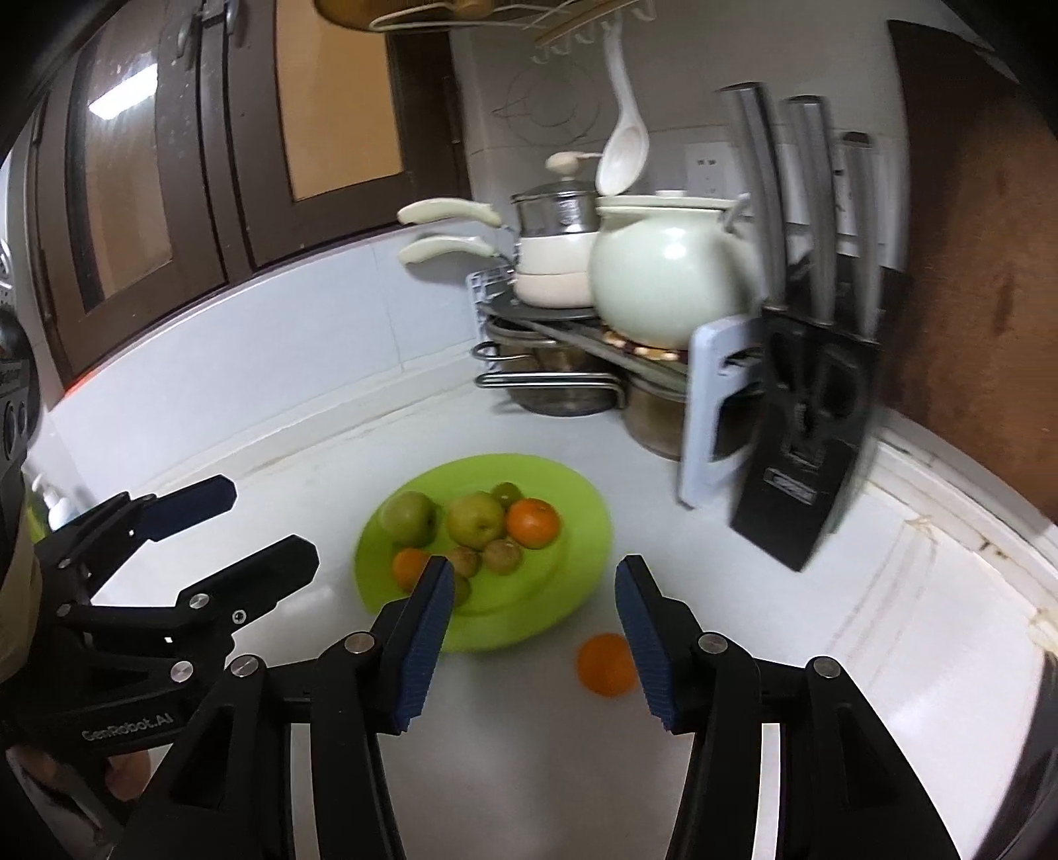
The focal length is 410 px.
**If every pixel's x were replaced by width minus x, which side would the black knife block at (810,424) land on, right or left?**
left

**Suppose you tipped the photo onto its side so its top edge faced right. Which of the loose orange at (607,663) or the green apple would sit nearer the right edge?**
the green apple

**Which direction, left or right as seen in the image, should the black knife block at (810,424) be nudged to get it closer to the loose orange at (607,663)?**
left

